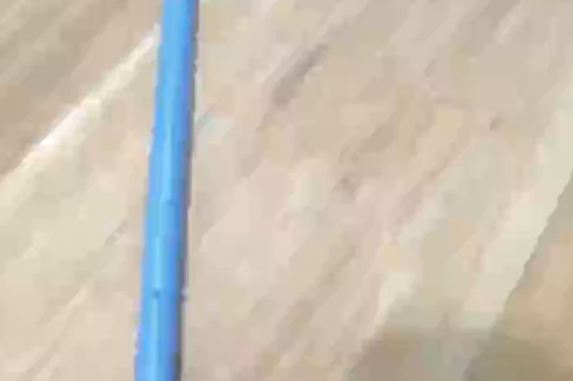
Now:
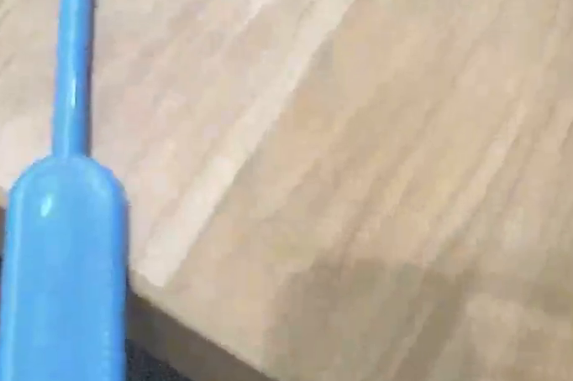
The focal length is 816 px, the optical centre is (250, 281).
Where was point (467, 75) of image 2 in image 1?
out of view
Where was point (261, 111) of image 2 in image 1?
out of view
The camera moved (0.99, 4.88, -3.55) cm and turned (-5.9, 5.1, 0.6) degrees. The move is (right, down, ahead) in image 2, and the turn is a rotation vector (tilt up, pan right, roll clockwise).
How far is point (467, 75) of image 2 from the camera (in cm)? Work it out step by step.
Match in image 1: out of view, so can't triangulate
Depth by eye ~ 17.5 cm
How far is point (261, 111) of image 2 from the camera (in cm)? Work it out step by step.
Match in image 1: out of view, so can't triangulate
Depth by eye ~ 16.7 cm
